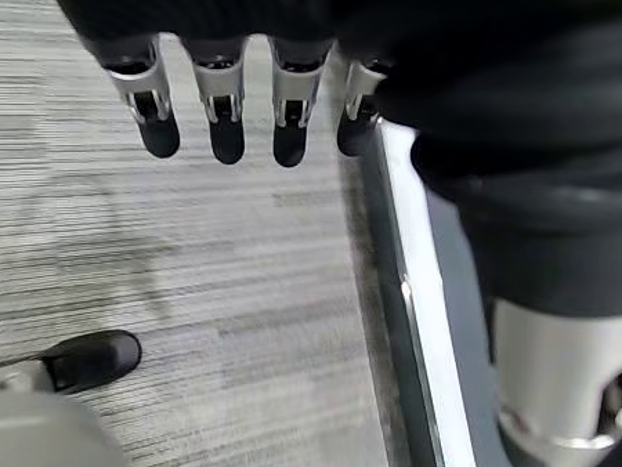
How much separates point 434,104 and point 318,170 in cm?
63.4

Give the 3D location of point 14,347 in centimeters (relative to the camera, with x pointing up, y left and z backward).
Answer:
(-13.7, 35.7, -49.6)

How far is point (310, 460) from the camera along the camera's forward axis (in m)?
0.598

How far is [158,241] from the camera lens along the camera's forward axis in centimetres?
57.8

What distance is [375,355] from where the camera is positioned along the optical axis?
66.4 centimetres

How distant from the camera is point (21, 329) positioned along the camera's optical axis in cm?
50.3

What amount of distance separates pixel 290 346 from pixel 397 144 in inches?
12.44

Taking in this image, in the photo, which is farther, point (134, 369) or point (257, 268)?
point (257, 268)

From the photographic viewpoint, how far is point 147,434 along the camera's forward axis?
0.531 m

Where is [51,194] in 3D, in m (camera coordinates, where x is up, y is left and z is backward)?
(0.051, 0.334, -0.542)

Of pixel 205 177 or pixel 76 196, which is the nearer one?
pixel 76 196

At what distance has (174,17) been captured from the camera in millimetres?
81

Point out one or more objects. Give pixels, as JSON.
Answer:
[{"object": "grey striped floor", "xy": [2, 174]}]

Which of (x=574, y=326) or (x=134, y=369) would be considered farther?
(x=134, y=369)

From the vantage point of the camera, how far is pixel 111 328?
538 mm

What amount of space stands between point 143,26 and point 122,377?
1.777ft

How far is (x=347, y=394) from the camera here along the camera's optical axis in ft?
2.087

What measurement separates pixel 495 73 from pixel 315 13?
0.096 feet
